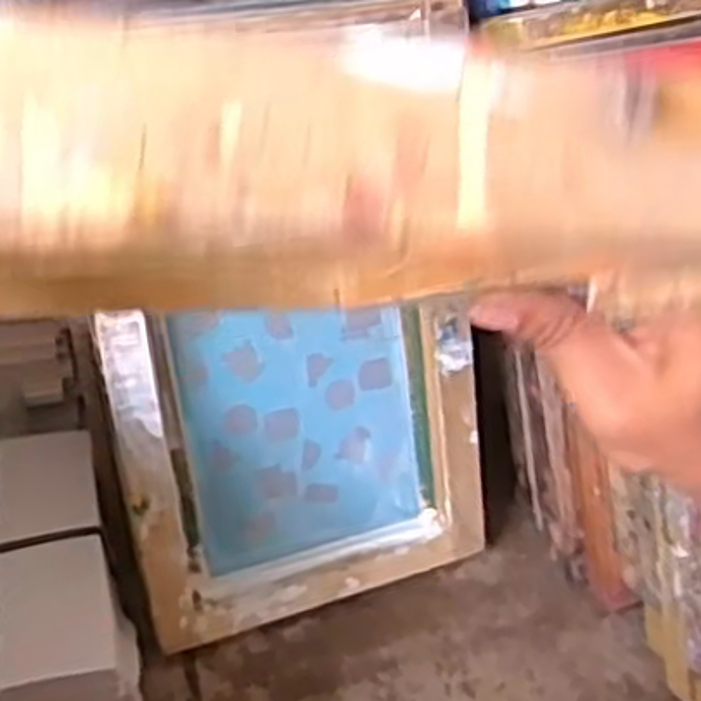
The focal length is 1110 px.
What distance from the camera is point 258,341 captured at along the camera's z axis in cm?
98.2

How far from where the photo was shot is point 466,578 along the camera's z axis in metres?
1.08

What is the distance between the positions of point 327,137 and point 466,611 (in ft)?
3.01

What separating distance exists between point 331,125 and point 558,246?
47 millimetres

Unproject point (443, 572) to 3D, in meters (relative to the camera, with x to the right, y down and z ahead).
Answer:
(0.094, 0.211, 1.091)

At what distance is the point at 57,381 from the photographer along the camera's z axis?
1.13 metres

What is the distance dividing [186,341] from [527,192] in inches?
30.59

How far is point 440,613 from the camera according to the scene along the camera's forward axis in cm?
105.7

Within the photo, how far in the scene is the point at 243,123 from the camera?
188 millimetres

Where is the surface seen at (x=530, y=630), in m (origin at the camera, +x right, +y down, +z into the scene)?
(0.170, 0.259, 1.047)

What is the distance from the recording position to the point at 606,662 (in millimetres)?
1018

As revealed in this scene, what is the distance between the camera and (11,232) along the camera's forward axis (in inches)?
7.09

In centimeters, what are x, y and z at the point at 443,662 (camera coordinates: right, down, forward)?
(8.7, 27.6, 102.0)

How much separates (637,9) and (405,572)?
0.59 m

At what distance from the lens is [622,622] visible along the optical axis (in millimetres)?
1026

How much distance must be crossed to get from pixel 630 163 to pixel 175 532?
833 mm

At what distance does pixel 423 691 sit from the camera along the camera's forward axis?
39.23 inches
